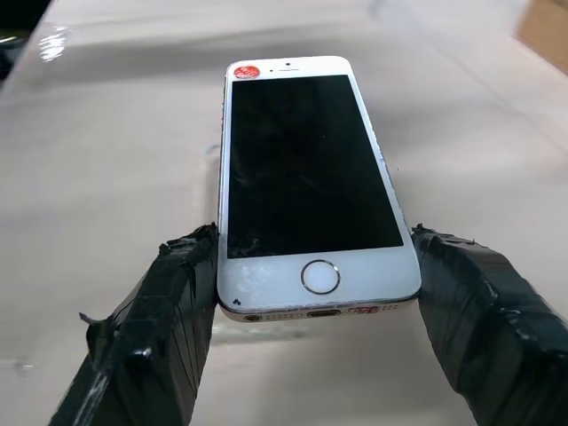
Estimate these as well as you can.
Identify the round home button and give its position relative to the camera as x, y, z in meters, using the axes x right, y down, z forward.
(0.011, 0.017, 0.093)
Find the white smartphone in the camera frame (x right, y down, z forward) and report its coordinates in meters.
(0.010, 0.008, 0.099)
